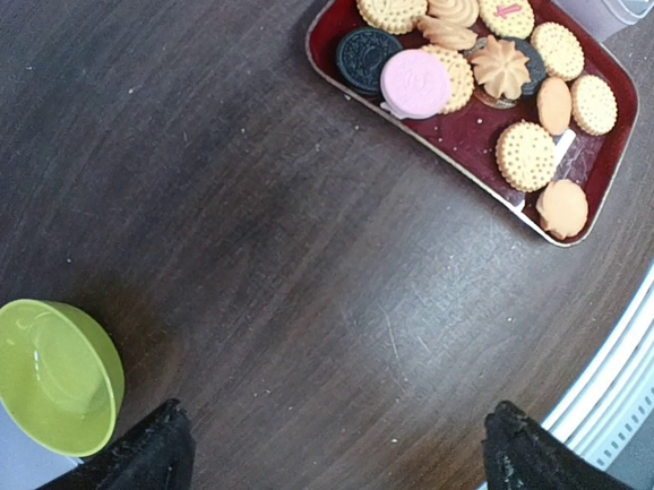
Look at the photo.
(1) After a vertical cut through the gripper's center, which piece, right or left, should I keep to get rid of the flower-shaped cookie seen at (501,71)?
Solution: Left.
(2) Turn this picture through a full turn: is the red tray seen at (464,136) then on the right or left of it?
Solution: Right.
